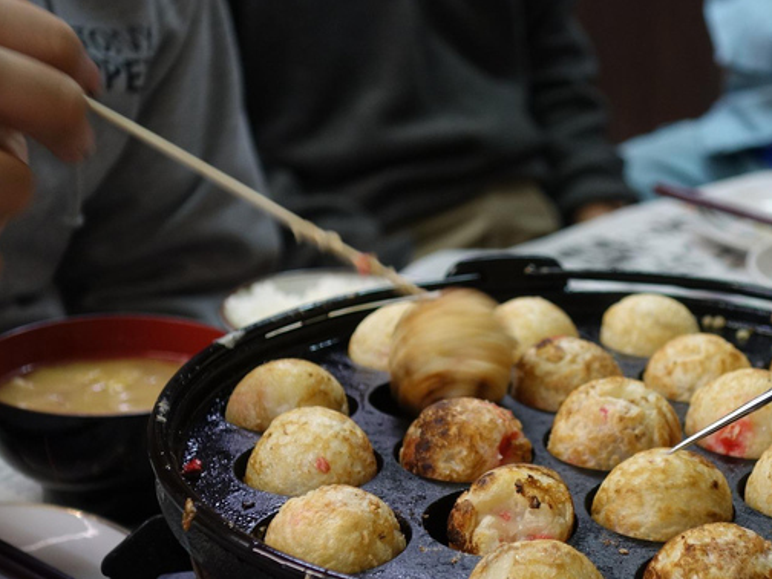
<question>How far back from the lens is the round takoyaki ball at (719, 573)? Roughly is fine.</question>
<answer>40 centimetres</answer>
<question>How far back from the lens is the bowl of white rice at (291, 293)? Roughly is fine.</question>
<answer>65 centimetres</answer>
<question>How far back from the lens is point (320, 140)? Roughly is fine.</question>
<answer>91 centimetres</answer>
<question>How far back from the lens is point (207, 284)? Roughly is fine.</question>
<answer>70 centimetres</answer>
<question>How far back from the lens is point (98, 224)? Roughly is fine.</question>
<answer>67 centimetres</answer>
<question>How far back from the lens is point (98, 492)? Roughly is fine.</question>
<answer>48 centimetres</answer>
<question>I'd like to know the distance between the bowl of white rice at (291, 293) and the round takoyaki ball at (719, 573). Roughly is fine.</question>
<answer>31 centimetres</answer>
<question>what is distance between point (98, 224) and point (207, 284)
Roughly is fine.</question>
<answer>6 centimetres</answer>
